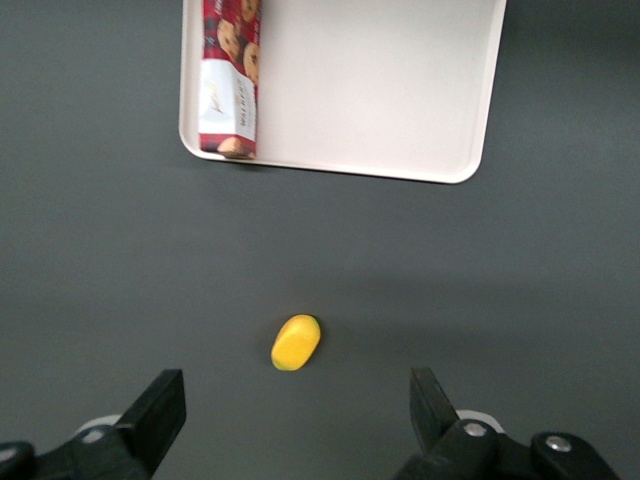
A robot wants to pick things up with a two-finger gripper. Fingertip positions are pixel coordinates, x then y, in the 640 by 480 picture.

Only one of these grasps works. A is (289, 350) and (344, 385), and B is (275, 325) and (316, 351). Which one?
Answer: B

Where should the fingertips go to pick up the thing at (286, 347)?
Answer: [[273, 326], [316, 353]]

